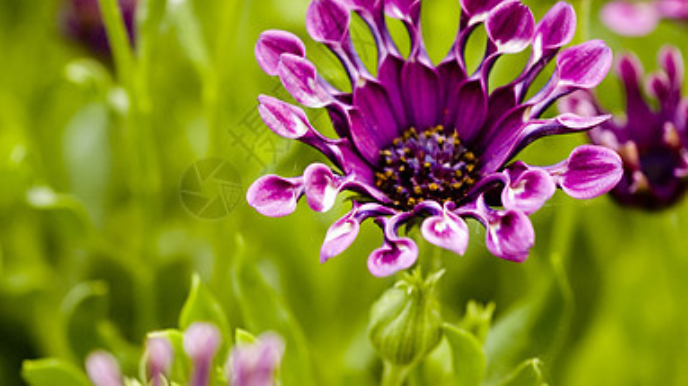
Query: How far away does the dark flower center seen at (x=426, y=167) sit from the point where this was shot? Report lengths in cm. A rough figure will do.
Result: Looking through the camera, the dark flower center seen at (x=426, y=167) is about 24 cm away.
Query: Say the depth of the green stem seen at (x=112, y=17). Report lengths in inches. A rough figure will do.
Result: Looking through the camera, the green stem seen at (x=112, y=17) is about 10 in away.
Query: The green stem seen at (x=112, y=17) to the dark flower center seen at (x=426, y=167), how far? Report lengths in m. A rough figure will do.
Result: As the crow flies, the green stem seen at (x=112, y=17) to the dark flower center seen at (x=426, y=167) is 0.05 m.
